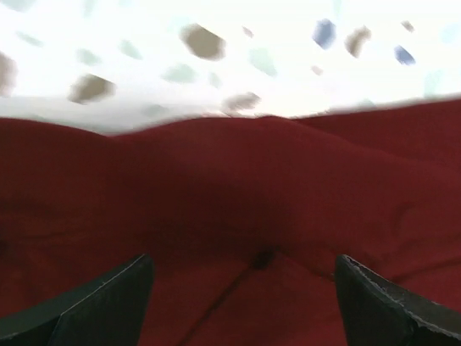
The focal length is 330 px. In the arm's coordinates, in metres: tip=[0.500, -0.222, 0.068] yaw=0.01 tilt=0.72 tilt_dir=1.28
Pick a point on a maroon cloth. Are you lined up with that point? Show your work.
Maroon cloth: at (255, 196)
Where the gripper would land if lowered vertically: (227, 238)
Offset right in the picture ≈ 0.014 m
Offset up in the picture ≈ 0.026 m
Picture right, in the arm's axes = (cos(yaw), sin(yaw)) = (cos(0.01), sin(0.01)) = (1.000, 0.010)
Picture up, in the arm's axes = (-sin(yaw), cos(yaw)) = (-0.010, 1.000)
Move = offset right × picture right + offset up × picture up = 0.014 × (1.000, 0.010) + 0.026 × (-0.010, 1.000) = (0.014, 0.026) m
Target = tip + move = (0.500, -0.222) + (0.014, 0.026) = (0.514, -0.196) m
Distance to move = √(0.014² + 0.026²) = 0.030 m
Lined up (within 0.02 m)? 0.030 ≥ 0.02, so no
